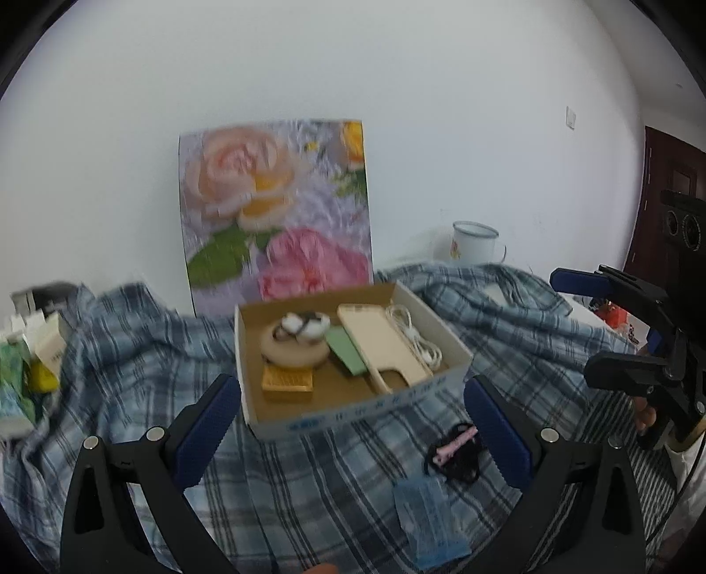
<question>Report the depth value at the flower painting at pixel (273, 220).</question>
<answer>Estimated at 38.3 centimeters.</answer>
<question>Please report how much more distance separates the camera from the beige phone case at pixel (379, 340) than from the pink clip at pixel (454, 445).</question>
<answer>Around 13.1 centimeters deeper.</answer>
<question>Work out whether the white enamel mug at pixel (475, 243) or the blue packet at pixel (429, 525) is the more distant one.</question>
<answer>It's the white enamel mug.</answer>
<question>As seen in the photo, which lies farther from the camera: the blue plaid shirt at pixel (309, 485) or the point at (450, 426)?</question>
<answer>The point at (450, 426) is further away.</answer>
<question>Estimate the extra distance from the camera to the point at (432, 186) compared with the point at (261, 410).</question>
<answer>31.7 centimeters farther.</answer>
